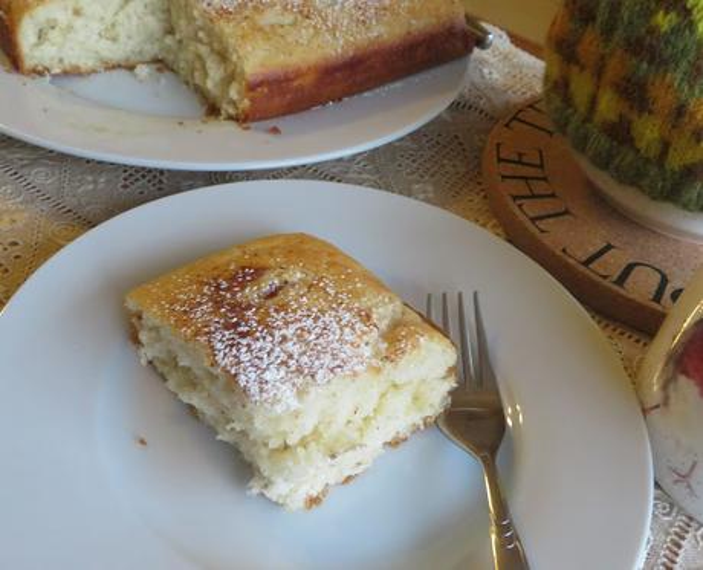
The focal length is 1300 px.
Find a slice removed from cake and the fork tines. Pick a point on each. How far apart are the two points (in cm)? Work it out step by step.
Slice removed from cake: at (295, 359), depth ≈ 41.1 cm
Fork tines: at (465, 336), depth ≈ 45.1 cm
Gap across the image ≈ 5.7 cm
Depth gap = 45.1 − 41.1 = 4.0 cm
Straight-line distance = √(gap across the image² + depth gap²) = √(5.7² + 4.0²) = 7.0 cm
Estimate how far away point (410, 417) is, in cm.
43.2
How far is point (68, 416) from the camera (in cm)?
40.7
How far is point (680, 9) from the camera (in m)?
0.430
